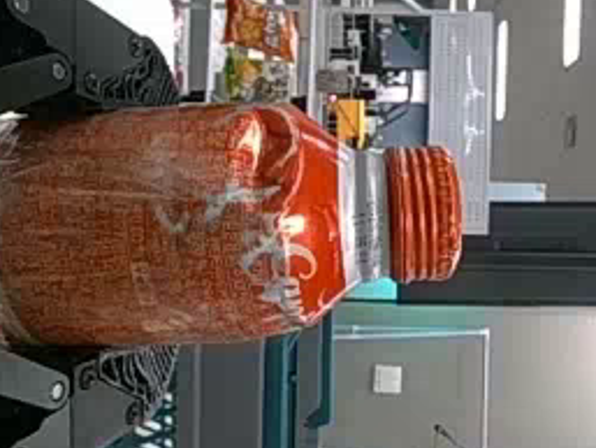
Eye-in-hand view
Q: What's the camera's distance to the surface at (369,430)?
A: 2.27 m.
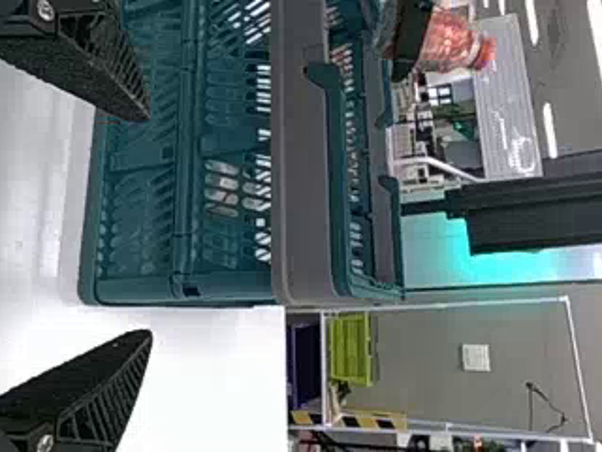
Q: What's the camera's distance to the orange bottle near (448,44)?
A: 0.45 m.
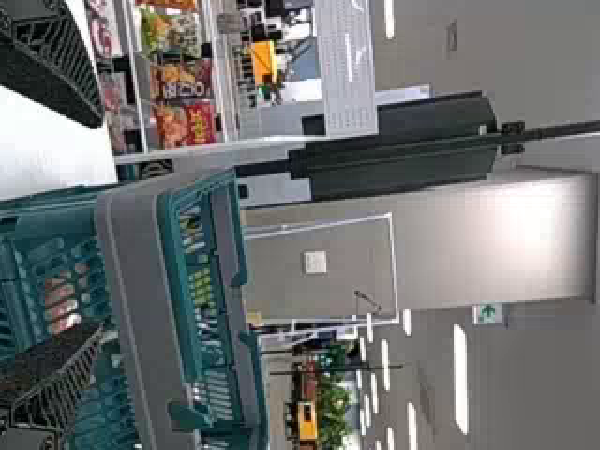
Q: What's the camera's distance to the basket near (137,308)?
A: 0.30 m.
